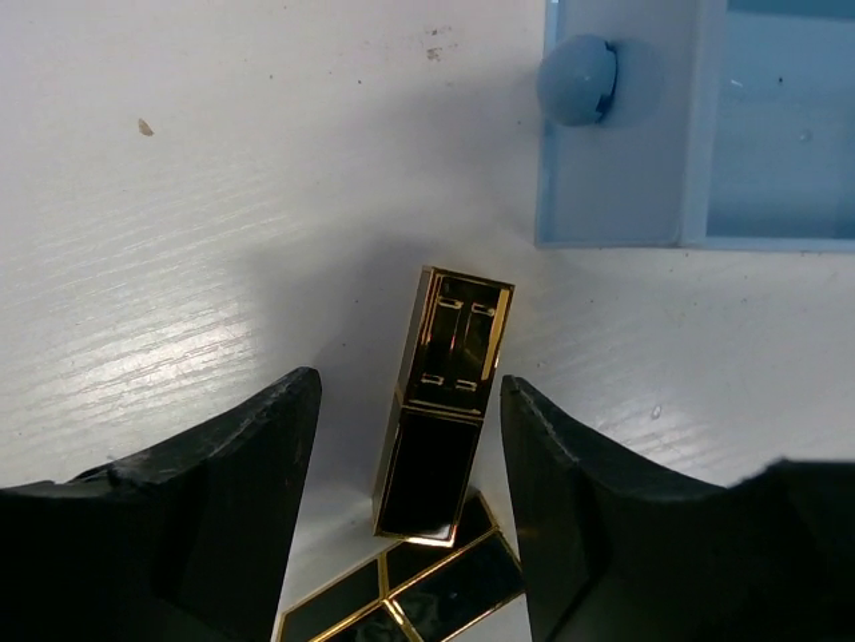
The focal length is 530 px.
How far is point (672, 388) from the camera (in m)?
0.169
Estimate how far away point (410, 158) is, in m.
0.149
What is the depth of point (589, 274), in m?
0.160
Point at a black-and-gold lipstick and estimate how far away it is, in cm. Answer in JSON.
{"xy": [441, 401], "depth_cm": 13.8}
